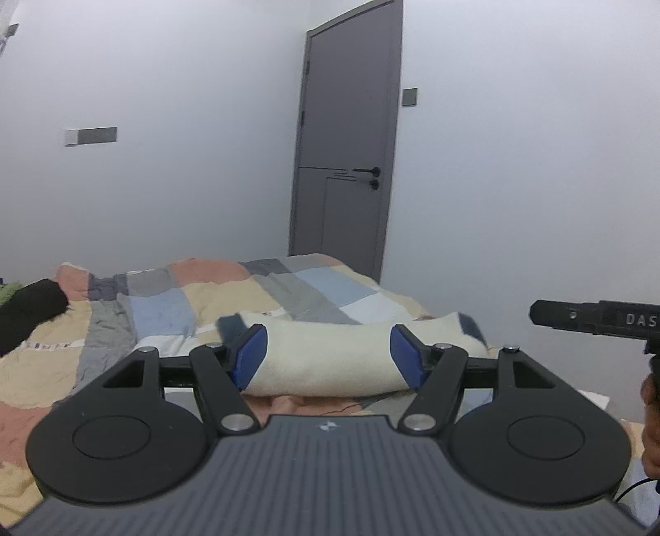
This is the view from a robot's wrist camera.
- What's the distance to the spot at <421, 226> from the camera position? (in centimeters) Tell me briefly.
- It's roughly 128.6 centimetres from the lens.
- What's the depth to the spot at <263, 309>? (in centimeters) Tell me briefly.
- Looks like 78.0 centimetres.
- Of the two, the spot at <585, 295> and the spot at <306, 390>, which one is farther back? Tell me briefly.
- The spot at <585, 295>, by depth.
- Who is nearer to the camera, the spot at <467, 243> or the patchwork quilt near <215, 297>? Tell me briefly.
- Closer: the patchwork quilt near <215, 297>
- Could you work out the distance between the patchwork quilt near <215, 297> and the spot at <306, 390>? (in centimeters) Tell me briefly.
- My estimate is 44.4 centimetres.
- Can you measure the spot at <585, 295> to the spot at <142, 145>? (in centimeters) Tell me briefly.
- About 221.8 centimetres, straight-line.
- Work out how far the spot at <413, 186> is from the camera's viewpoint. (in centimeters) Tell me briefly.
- About 129.4 centimetres.
